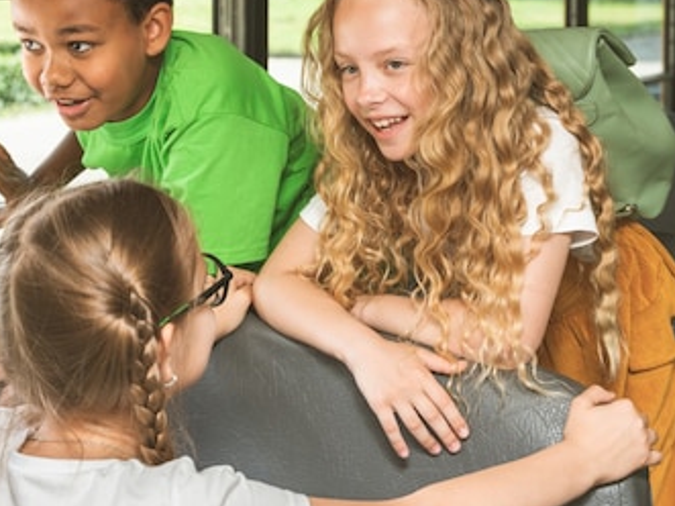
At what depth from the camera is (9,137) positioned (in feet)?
9.41

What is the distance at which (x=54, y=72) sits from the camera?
2386mm

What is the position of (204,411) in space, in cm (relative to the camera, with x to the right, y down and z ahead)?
(-17, 20, 216)

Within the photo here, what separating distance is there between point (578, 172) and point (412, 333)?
0.31 m

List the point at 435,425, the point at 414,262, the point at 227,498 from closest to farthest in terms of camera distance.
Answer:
the point at 227,498 → the point at 435,425 → the point at 414,262

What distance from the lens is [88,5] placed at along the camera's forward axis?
2.39 meters

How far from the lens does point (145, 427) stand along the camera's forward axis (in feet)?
5.41

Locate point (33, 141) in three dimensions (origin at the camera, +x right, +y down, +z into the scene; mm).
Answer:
(-534, -196, 2934)

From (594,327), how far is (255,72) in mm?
672

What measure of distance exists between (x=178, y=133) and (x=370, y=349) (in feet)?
1.95

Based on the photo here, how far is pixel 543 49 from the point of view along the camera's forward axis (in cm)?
235

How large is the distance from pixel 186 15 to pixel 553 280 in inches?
52.5

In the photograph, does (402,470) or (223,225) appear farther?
(223,225)

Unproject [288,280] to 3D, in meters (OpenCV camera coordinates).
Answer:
(-0.06, 0.04, 2.18)

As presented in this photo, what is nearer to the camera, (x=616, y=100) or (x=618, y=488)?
(x=618, y=488)

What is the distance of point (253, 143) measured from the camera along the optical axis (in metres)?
2.42

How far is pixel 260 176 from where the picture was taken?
7.85 ft

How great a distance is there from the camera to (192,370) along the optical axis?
180cm

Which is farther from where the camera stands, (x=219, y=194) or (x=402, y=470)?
(x=219, y=194)

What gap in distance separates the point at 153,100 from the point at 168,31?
11cm

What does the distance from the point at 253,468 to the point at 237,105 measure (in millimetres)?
611

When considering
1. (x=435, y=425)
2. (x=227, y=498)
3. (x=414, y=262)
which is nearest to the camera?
(x=227, y=498)

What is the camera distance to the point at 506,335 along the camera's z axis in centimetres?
200
